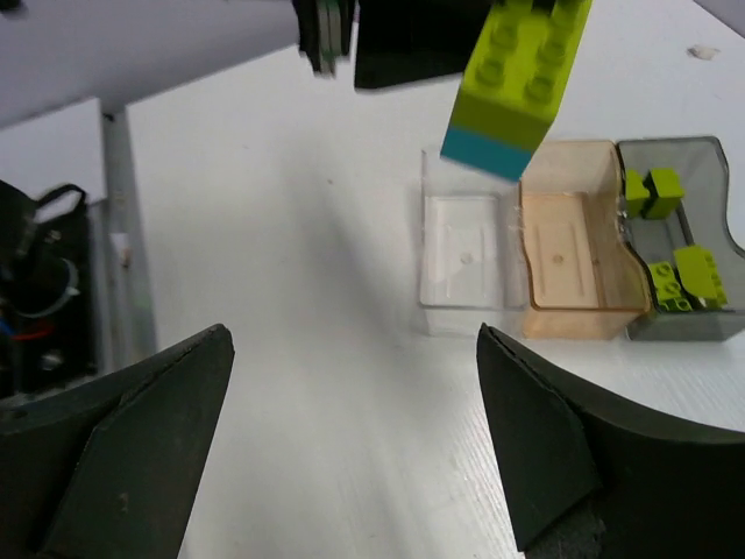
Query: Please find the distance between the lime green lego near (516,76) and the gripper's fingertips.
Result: Close to 9.8 cm.
